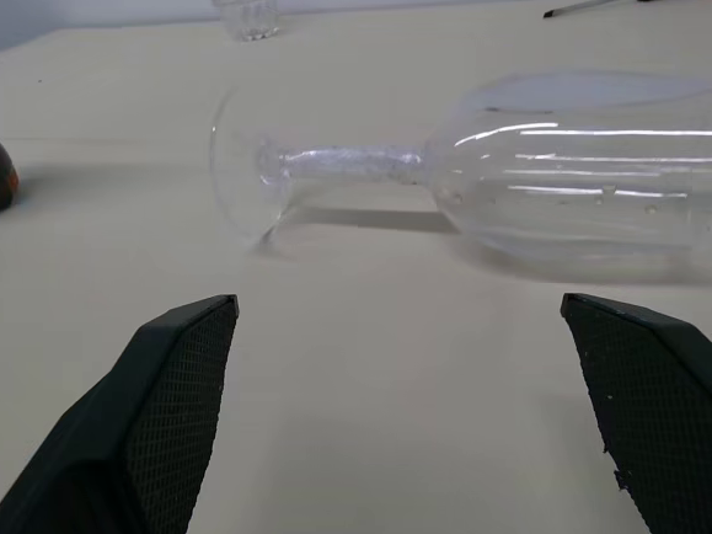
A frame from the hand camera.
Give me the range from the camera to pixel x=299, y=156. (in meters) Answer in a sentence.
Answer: Measured from the camera, pixel x=299, y=156 is 0.241 m away.
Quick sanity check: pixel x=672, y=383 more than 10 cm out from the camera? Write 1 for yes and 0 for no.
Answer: 0
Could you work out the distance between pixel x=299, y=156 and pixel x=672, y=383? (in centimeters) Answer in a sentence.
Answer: The estimated distance from pixel x=672, y=383 to pixel x=299, y=156 is 20.0 cm.
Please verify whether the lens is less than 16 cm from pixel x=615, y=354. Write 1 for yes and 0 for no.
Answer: 1
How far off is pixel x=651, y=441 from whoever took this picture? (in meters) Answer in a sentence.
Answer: Pixel x=651, y=441 is at a depth of 0.074 m.
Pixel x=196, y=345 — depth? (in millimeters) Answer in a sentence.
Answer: The z-distance from the camera to pixel x=196, y=345 is 79 mm.
